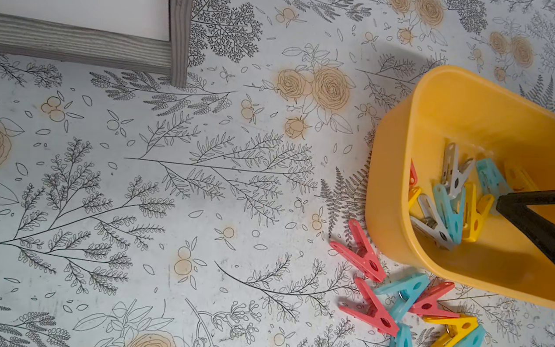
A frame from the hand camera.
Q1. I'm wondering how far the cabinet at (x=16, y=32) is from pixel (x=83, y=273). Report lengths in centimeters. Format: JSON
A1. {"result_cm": 15.2}

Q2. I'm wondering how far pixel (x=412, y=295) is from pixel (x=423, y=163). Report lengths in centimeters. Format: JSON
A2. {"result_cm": 11.9}

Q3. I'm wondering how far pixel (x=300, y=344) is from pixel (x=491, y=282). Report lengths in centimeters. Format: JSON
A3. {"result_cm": 20.8}

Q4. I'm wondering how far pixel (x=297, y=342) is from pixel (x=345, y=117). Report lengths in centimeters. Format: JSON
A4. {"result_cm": 19.1}

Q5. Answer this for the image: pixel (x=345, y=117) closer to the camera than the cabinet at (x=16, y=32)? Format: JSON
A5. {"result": false}

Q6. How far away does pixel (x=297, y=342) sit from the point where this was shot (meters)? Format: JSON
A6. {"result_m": 0.229}

